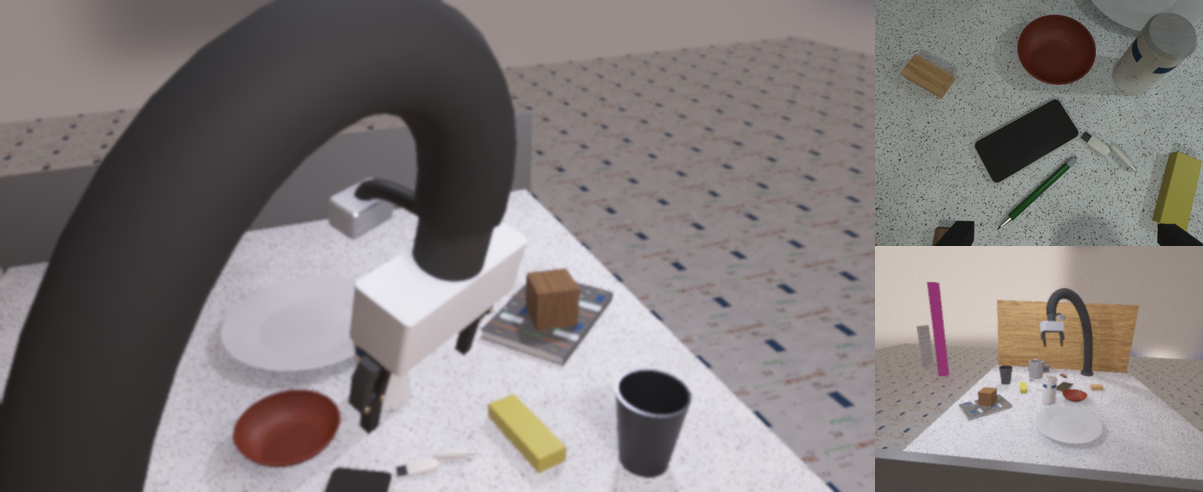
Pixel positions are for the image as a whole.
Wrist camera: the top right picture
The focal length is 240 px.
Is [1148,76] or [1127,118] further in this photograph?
[1127,118]

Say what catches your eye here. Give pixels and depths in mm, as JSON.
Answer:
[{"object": "USB stick", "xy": [1096, 144], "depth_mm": 369}, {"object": "phone", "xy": [1025, 140], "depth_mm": 364}, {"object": "can", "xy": [1154, 52], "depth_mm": 289}, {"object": "bowl", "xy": [1056, 50], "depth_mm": 411}, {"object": "plug", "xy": [1122, 157], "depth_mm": 364}, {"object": "block", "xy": [1177, 190], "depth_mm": 343}]

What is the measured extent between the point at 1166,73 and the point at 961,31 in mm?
329

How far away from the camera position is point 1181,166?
0.352 metres

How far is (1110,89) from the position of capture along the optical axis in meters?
0.402

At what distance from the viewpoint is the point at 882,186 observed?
34.5 cm

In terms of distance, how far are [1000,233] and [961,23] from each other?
34.6 centimetres

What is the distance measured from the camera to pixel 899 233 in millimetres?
331

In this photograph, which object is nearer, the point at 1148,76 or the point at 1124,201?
the point at 1148,76

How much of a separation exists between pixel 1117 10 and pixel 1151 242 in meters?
0.379

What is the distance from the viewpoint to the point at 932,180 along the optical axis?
0.351 m

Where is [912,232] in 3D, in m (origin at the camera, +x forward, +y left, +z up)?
(0.332, 0.173, -0.150)

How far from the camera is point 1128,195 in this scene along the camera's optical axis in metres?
0.360

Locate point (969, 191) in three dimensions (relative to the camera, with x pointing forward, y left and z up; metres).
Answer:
(0.350, 0.099, -0.098)

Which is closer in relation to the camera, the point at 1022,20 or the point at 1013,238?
the point at 1013,238

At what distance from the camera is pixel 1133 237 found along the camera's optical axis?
345 millimetres

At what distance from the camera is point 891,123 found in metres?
0.369

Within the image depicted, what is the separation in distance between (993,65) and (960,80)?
60mm
